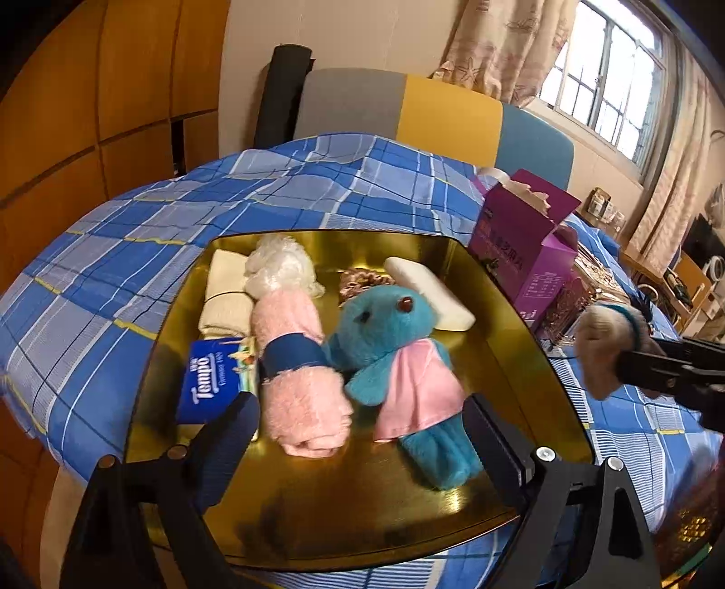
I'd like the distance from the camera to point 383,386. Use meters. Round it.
0.17 meters.
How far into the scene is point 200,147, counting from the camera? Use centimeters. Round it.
94 centimeters.
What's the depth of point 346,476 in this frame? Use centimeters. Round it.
15 centimeters.
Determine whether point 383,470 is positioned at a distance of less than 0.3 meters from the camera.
Yes.
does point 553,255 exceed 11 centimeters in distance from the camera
Yes.
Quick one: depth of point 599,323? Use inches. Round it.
5 inches.
